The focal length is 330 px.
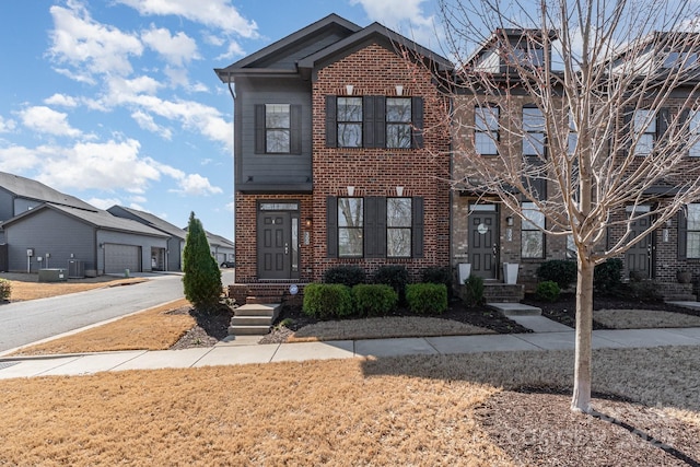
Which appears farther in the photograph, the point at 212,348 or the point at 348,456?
the point at 212,348

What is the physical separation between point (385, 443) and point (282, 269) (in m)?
7.08

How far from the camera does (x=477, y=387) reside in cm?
400

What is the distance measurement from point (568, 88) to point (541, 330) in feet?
17.5

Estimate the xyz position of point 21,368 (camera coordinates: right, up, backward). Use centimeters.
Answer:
(-535, -219, -542)

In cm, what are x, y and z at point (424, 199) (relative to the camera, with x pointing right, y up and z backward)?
(205, 93, -912)

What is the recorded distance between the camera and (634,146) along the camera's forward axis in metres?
3.03

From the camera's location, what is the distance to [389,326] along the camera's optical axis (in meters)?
7.03

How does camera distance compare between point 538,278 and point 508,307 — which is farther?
point 538,278

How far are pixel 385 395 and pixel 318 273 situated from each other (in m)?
5.37

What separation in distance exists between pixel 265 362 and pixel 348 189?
510 cm

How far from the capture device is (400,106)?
30.1 feet

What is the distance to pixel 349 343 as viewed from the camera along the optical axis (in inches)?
244

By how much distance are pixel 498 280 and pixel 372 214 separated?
4.16 meters

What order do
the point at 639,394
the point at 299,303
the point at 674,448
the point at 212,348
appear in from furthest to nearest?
1. the point at 299,303
2. the point at 212,348
3. the point at 639,394
4. the point at 674,448

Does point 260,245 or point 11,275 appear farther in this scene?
point 11,275

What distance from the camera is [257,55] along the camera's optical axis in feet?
32.1

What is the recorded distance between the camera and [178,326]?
24.5 ft

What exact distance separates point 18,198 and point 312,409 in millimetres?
36977

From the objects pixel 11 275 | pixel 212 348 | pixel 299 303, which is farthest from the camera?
pixel 11 275

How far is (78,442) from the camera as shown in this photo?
10.1 feet

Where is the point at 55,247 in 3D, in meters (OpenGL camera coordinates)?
(-20.42, -0.99, -23.08)

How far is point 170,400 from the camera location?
12.6 ft
